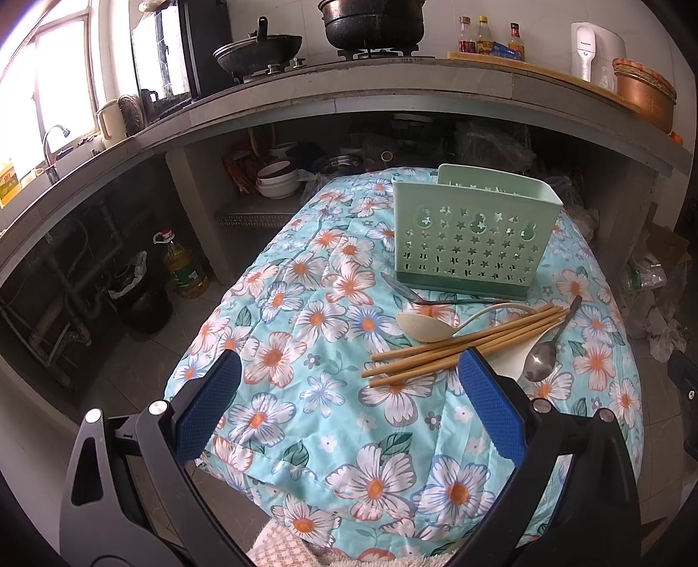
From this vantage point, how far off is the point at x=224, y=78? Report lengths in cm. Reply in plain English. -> The point at x=224, y=78 has a depth from the camera of 84.2 cm.
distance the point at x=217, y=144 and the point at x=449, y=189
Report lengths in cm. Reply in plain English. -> Measured point to point, the point at x=217, y=144 and the point at x=449, y=189 are 94.6 cm apart.
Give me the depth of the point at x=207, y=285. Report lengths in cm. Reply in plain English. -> The scene depth at the point at x=207, y=285 is 114.9 cm.
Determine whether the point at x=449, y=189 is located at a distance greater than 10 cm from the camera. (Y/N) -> Y
